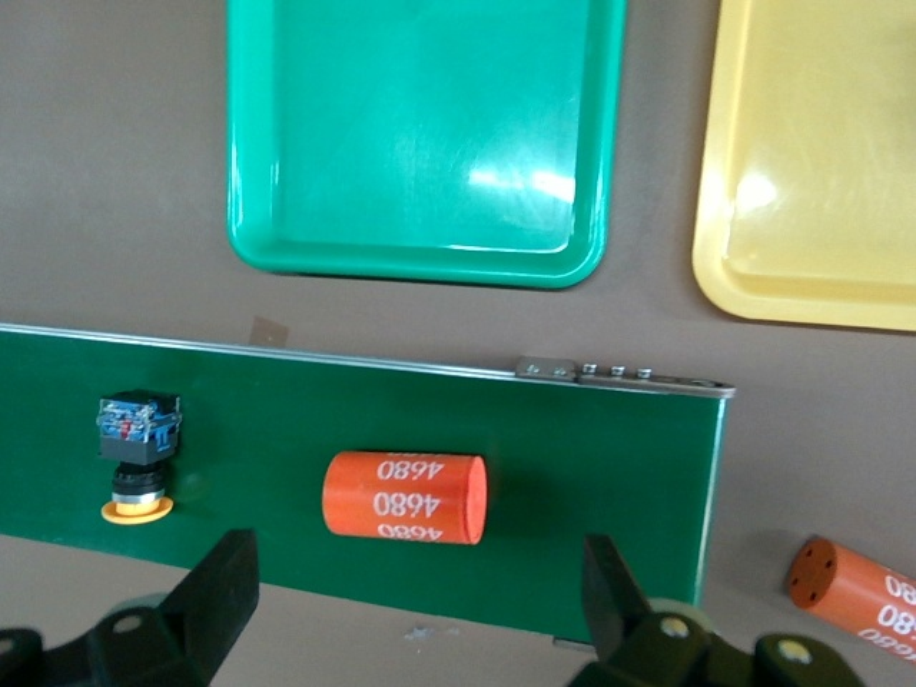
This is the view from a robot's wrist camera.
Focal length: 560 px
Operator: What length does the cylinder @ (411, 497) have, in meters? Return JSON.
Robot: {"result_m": 0.088}
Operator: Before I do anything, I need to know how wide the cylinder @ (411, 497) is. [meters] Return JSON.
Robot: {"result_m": 0.044}
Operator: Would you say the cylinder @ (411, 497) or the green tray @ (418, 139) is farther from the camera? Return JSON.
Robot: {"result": "green tray"}
